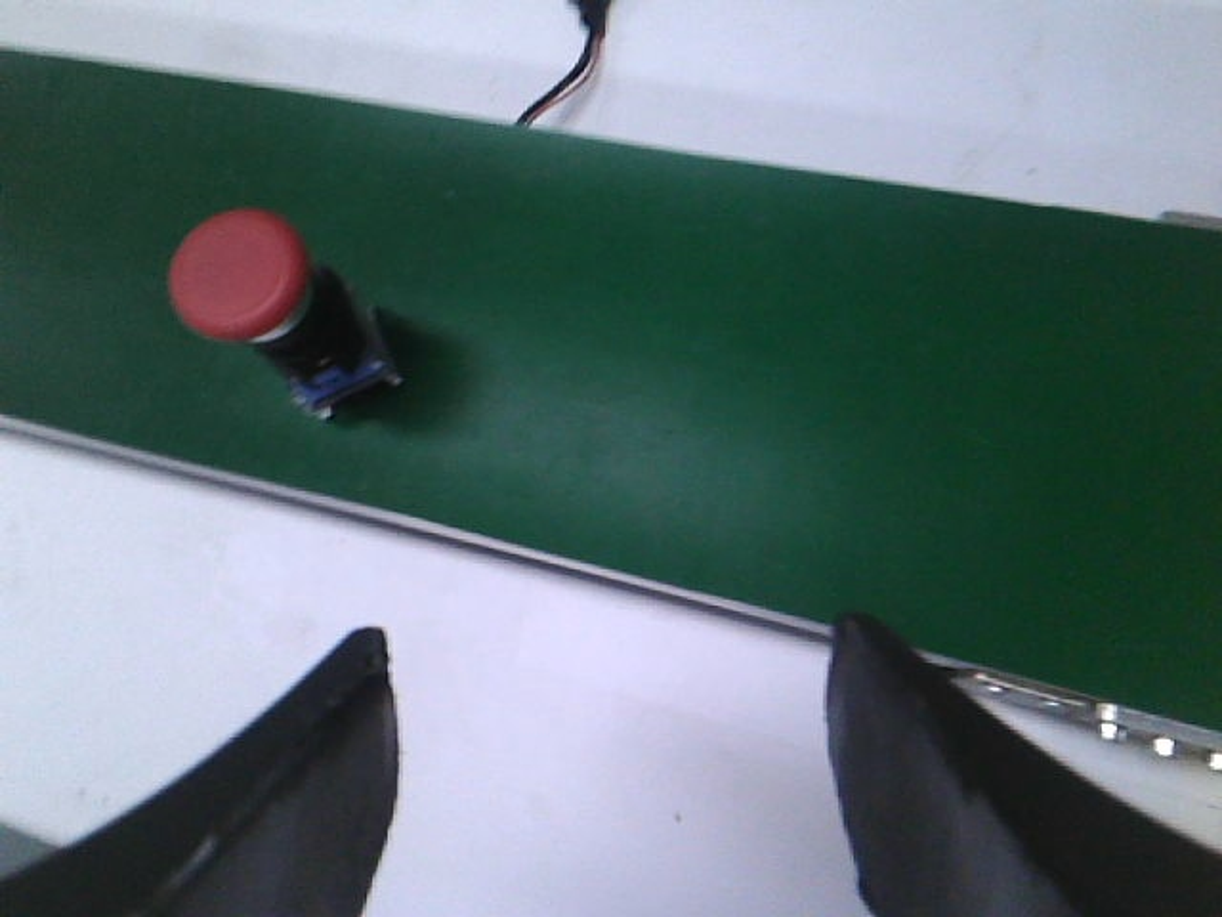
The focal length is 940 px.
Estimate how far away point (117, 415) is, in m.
0.33
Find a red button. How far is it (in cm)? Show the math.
Location: (239, 268)
Edges: (170, 274), (310, 274)
Span in the image = 310 - 170 = 140 px
Actual span ≈ 3.6 cm
Distance = focal length * actual span / span in the image = 940 * 3.6 / 140 = 24.2 cm
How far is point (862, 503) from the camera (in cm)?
28.5
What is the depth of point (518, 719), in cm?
34.8
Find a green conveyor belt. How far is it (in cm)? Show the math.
Location: (812, 396)
Edges: (585, 561), (647, 151)
Span in the image = sqrt((647 - 585)^2 + (561 - 151)^2) = 415 px
Actual span ≈ 14.2 cm
Distance = focal length * actual span / span in the image = 940 * 14.2 / 415 = 32.2 cm
